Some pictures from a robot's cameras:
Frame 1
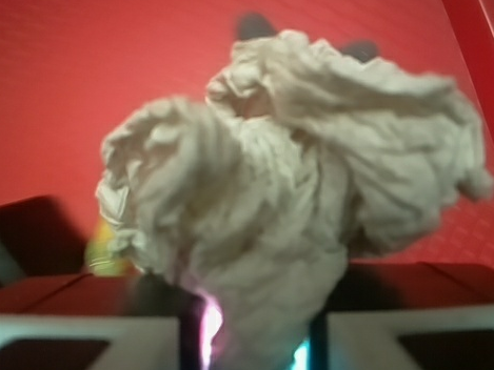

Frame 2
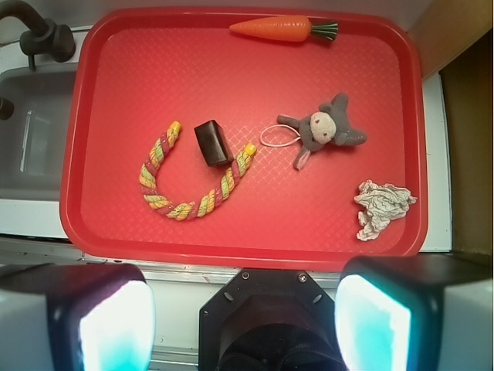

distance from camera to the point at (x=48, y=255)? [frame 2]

29.5 centimeters

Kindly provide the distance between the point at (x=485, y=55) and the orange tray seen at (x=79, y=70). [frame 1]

19.9 centimeters

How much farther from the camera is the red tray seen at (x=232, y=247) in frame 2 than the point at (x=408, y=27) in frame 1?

11.3 centimeters

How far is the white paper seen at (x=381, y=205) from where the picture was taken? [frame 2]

25.7 centimeters

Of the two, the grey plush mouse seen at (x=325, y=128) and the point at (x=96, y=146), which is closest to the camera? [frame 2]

The grey plush mouse seen at (x=325, y=128)

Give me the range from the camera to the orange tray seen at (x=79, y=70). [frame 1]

17.3 centimeters

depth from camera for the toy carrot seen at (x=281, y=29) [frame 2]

28.8 centimeters

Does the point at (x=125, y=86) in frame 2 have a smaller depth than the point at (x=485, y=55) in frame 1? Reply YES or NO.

NO

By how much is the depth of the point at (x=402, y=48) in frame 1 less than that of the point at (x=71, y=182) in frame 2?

11.5 centimeters

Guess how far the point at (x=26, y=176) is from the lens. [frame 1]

17.6 centimeters

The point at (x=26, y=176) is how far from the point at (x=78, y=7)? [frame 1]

9.3 centimeters

